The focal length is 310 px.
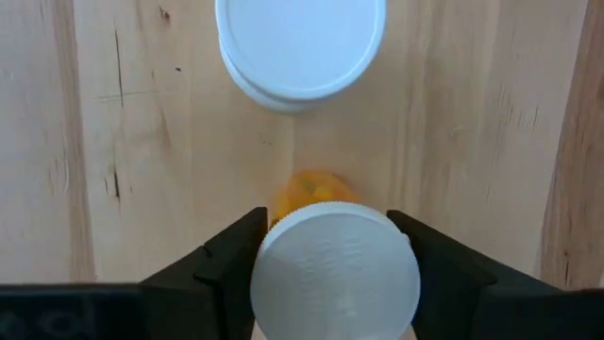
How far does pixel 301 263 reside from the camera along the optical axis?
0.076 meters

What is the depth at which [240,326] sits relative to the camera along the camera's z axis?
2.99 inches

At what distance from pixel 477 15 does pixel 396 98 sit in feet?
0.168

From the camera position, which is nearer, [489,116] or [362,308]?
[362,308]

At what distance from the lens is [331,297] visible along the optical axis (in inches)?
3.03

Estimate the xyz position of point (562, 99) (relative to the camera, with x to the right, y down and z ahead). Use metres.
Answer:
(0.126, -0.036, 0.147)

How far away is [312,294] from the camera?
0.077m

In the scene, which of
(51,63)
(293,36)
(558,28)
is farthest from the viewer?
(558,28)

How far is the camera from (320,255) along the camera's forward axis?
7.6cm

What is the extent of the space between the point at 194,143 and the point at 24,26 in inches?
2.97

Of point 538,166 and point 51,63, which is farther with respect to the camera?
point 538,166

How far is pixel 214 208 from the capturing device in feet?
0.450

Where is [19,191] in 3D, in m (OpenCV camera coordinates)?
(-0.119, 0.008, 0.126)

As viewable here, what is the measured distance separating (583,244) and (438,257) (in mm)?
150

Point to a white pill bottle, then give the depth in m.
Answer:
[300,42], 0.062 m

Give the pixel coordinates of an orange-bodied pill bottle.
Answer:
(311,194)

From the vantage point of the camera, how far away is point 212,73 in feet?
0.417

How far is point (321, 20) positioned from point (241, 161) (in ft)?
0.273

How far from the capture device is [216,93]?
0.129 meters
